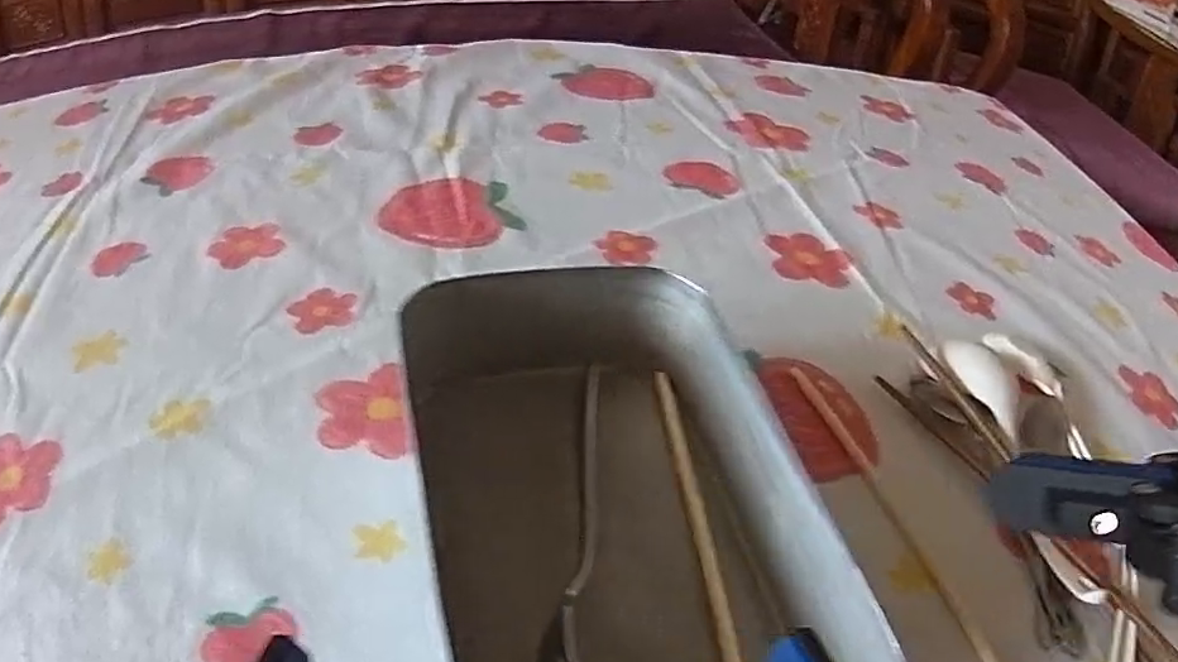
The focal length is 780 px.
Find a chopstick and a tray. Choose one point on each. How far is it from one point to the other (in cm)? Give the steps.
Chopstick: pixel (708, 575), depth: about 27.4 cm
Tray: pixel (475, 583), depth: about 26.7 cm
Difference across the image: about 8.3 cm
Depth difference = 27.4 - 26.7 = 0.7 cm
Distance = sqrt(difference across the image^2 + depth difference^2) = sqrt(8.3^2 + 0.7^2) = 8.3 cm
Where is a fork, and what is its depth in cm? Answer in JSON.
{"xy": [576, 595], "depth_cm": 26.6}
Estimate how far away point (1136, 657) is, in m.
0.254
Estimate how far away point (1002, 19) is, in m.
0.731
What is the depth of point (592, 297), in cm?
31.2
